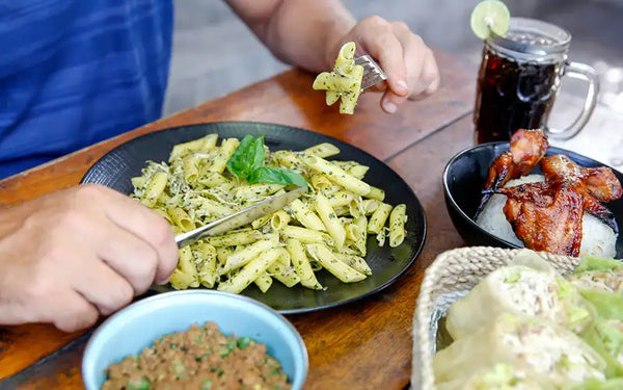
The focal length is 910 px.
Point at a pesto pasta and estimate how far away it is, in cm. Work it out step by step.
Position in the image: (277, 232)
Endpoints: (132, 195), (404, 232)
Span in the image = sqrt((404 - 132)^2 + (232 - 195)^2) = 275 px
Actual span ≈ 21.9 cm
Distance = focal length * actual span / span in the image = 910 * 21.9 / 275 = 72.5 cm
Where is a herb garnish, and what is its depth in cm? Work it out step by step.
Position in the image: (256, 167)
Endpoints: (234, 152), (305, 186)
Span in the image = sqrt((305 - 234)^2 + (186 - 152)^2) = 79 px
Actual span ≈ 6.4 cm
Distance = focal length * actual span / span in the image = 910 * 6.4 / 79 = 73.7 cm
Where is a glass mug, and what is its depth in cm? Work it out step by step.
Position in the image: (526, 81)
Endpoints: (480, 143), (565, 30)
Span in the image = sqrt((565 - 480)^2 + (143 - 30)^2) = 141 px
Actual span ≈ 13.0 cm
Distance = focal length * actual span / span in the image = 910 * 13.0 / 141 = 83.9 cm
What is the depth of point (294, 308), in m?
0.634
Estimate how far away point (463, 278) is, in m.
0.612
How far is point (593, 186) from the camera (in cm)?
71.7
